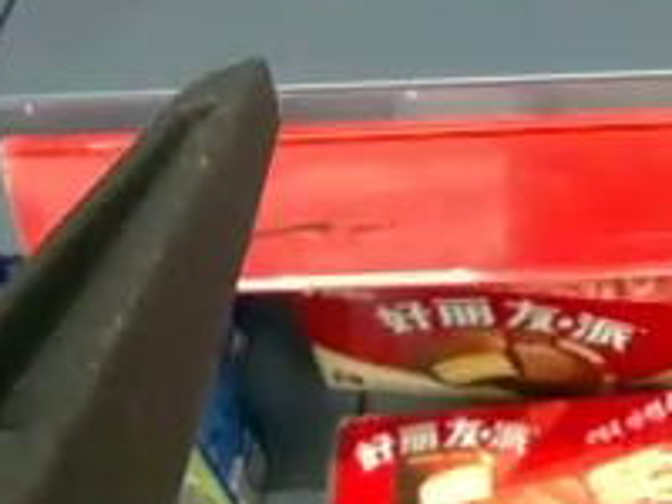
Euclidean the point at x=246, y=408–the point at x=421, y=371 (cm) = 9.7
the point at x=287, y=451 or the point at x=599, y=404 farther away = point at x=287, y=451
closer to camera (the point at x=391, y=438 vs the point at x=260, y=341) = point at x=391, y=438
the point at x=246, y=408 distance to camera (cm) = 65.2
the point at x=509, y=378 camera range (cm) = 61.8
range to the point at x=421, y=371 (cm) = 63.5
